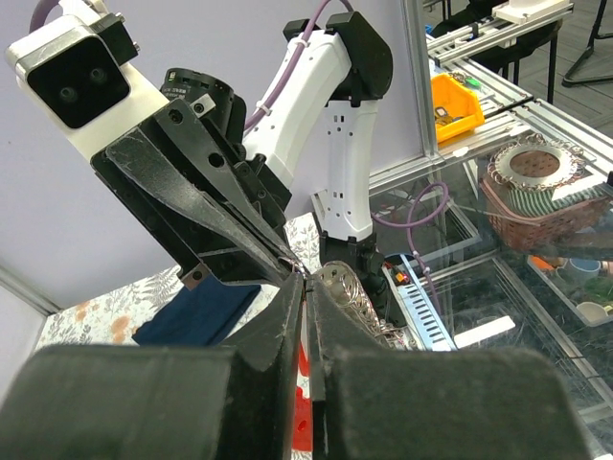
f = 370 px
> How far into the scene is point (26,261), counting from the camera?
85.6 centimetres.
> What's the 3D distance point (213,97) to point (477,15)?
156.5 centimetres.
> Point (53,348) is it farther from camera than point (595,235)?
No.
